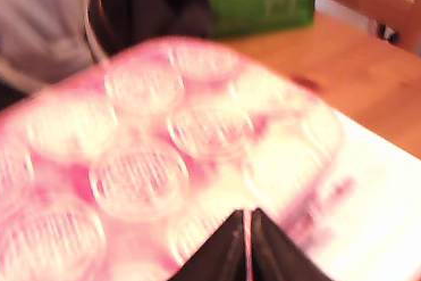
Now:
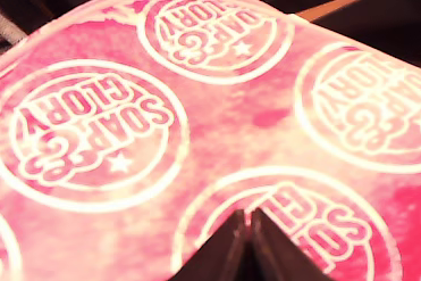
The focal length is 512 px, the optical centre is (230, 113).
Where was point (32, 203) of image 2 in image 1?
[119, 102]
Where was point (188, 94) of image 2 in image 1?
[183, 79]
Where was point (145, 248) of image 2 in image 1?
[157, 119]
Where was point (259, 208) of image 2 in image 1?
moved
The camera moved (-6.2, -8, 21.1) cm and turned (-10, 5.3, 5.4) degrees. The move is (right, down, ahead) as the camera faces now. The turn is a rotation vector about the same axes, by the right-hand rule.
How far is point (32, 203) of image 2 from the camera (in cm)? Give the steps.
In image 1: (119, 102)
Lens distortion: small
Corrected for the turn = (119, 102) rotated by (10, -5.3, -5.4) degrees = (61, 23)
Shift in y = 23 - 203 = -180 px
Pixels from centre = 23 - 113 = -90 px
Depth = (focal length * move down - pixels from centre * move ahead) / shift = (512 * (-8) - (-90) * 21.1) / (-180) = (-4096 - (-1899)) / (-180) = -2197 / (-180) = 12.2 cm
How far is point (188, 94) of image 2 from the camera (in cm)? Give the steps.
In image 1: (183, 79)
Lens distortion: small
Corrected for the turn = (183, 79) rotated by (10, -5.3, -5.4) degrees = (125, -7)
Shift in y = -7 - 94 = -101 px
Pixels from centre = -7 - 113 = -120 px
Depth = (focal length * move down - pixels from centre * move ahead) / shift = (512 * (-8) - (-120) * 21.1) / (-101) = (-4096 - (-2532)) / (-101) = -1564 / (-101) = 15.5 cm
